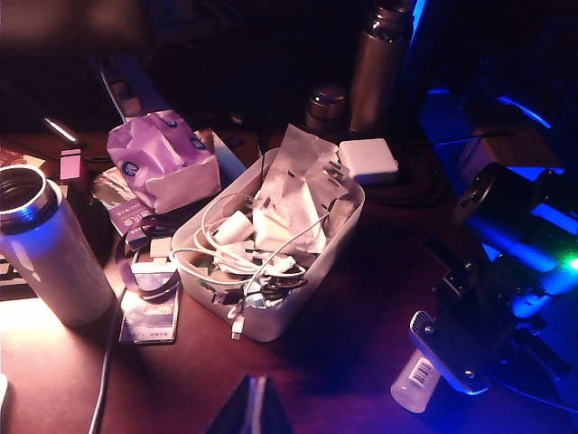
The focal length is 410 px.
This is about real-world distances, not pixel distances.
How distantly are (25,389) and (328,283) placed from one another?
35.5cm

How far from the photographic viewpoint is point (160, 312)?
49.2 centimetres

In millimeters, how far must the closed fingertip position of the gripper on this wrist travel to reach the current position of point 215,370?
394

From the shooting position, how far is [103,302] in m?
0.476

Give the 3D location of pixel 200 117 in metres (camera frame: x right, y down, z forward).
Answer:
(-0.167, -0.174, 0.709)

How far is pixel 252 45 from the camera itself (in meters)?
0.872

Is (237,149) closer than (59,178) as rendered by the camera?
No

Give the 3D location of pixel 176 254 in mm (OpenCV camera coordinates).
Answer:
(-132, 40, 450)

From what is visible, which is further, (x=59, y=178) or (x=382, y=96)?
(x=382, y=96)

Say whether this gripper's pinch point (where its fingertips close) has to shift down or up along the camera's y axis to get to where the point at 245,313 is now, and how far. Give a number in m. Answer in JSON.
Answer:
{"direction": "down", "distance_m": 0.061}

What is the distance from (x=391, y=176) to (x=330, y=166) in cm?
16.1

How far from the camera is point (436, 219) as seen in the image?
0.622 metres

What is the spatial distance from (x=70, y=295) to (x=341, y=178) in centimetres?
33.5

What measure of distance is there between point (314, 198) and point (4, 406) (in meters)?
0.407

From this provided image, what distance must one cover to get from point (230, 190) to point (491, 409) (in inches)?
15.39

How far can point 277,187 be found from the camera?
53.0cm

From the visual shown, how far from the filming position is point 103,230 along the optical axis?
555mm

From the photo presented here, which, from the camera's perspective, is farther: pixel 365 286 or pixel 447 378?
pixel 365 286

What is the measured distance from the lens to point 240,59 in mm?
838

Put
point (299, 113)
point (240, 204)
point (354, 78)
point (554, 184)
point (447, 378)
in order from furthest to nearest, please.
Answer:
point (299, 113) → point (354, 78) → point (240, 204) → point (447, 378) → point (554, 184)

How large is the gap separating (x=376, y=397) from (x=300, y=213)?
0.226m

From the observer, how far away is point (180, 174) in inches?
20.75

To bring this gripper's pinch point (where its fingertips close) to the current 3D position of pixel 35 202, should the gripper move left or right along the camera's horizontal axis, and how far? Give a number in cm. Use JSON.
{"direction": "left", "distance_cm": 20.7}

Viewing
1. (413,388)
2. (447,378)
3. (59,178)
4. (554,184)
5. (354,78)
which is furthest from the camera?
(354,78)

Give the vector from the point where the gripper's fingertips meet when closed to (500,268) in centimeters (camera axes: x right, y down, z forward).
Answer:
(18.7, 0.6, 26.5)

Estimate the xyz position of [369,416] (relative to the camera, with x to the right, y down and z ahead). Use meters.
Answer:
(0.078, 0.211, 0.440)

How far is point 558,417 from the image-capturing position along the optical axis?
0.453m
